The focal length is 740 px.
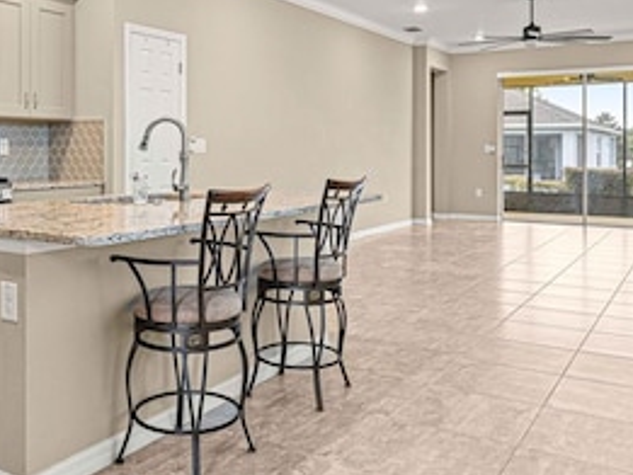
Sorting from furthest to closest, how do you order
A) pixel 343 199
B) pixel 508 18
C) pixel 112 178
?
pixel 508 18, pixel 112 178, pixel 343 199

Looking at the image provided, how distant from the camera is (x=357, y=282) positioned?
641cm

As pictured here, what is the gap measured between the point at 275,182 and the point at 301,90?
1.08 metres

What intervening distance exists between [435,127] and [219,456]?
32.2ft

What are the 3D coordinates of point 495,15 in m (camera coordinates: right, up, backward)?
(2.13, 2.70, -8.95)

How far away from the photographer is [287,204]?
3497 millimetres

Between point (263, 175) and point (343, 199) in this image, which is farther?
point (263, 175)

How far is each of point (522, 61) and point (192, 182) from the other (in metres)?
7.06

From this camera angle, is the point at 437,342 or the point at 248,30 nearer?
the point at 437,342

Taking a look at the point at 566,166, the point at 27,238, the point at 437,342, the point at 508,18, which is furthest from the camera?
the point at 566,166

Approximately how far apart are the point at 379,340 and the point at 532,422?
135cm

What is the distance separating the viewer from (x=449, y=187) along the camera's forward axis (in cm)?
1211

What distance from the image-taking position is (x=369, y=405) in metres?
3.45

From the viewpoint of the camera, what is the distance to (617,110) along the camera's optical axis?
11.0 metres

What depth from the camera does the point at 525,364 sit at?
4.16 m

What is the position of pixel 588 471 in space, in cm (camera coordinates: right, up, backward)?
(94, -80, -288)

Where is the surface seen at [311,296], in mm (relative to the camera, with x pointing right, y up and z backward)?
(-40, -277, -3727)

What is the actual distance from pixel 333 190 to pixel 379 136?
20.5 ft

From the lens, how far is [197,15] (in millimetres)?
6047

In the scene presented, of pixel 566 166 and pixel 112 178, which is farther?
pixel 566 166

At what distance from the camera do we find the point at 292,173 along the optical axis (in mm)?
7648

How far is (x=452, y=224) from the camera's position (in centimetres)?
1124

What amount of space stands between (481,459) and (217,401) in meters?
1.10
